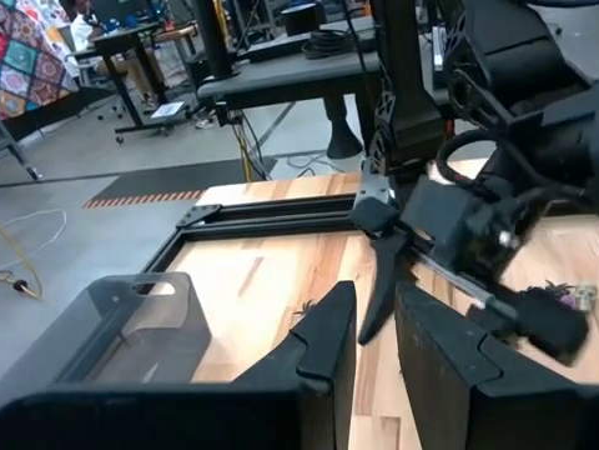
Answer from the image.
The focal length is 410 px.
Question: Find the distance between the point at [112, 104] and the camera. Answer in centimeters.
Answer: 569.2

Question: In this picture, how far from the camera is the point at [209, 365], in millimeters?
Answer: 446

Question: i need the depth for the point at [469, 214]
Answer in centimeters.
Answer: 22.6

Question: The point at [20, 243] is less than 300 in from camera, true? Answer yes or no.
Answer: yes

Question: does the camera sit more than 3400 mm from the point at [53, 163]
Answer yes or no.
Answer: yes

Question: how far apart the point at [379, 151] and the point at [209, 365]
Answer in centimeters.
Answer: 32.3

